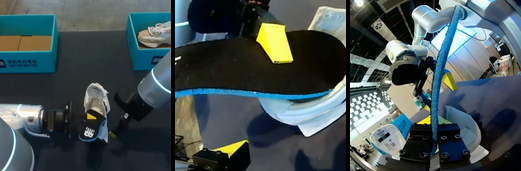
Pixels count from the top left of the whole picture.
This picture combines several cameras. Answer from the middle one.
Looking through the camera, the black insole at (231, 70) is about 10.5 cm away.
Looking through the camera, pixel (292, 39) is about 14.1 cm away.
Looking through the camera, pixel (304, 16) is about 29.5 cm away.
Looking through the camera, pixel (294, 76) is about 11.4 cm away.
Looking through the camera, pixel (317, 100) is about 12.9 cm away.
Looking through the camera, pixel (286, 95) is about 10.3 cm away.
